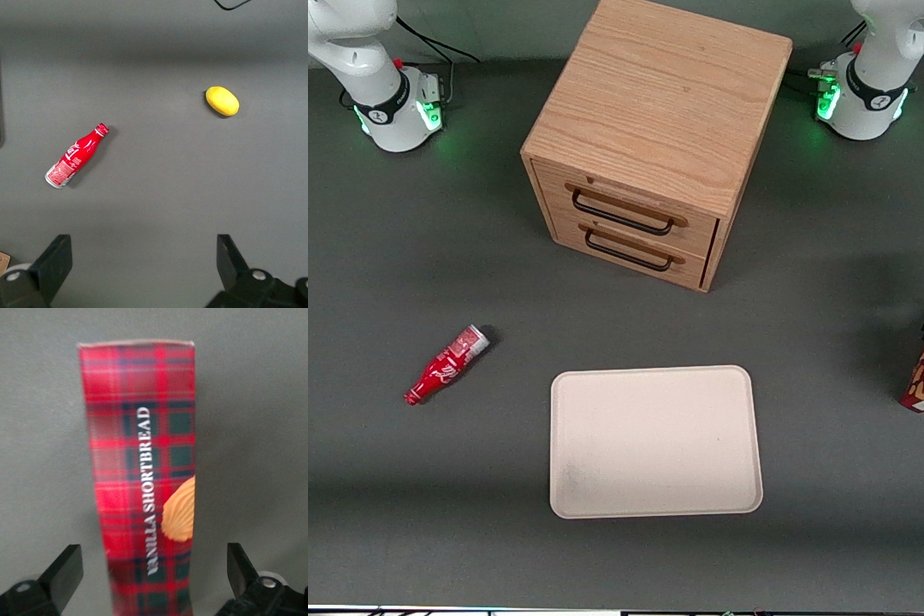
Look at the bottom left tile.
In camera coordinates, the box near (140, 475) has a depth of 94 millimetres.
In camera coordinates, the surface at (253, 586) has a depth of 98 millimetres.
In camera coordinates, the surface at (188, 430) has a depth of 91 millimetres.
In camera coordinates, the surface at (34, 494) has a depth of 197 millimetres.
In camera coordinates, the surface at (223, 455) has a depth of 194 millimetres.
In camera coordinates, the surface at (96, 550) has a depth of 209 millimetres.
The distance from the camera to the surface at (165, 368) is 86 millimetres.
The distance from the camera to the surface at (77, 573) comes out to 143 millimetres.
